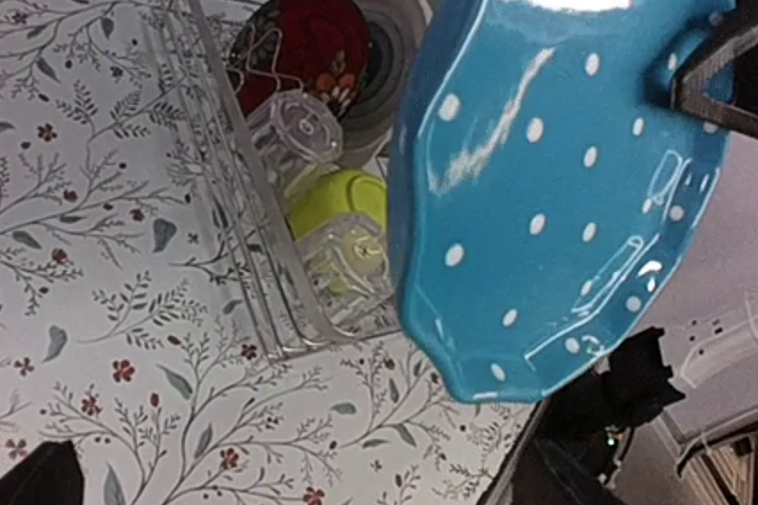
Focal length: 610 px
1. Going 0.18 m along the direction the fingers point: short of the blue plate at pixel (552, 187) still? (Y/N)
N
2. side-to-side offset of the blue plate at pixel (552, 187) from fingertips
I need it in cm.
right 8.7 cm
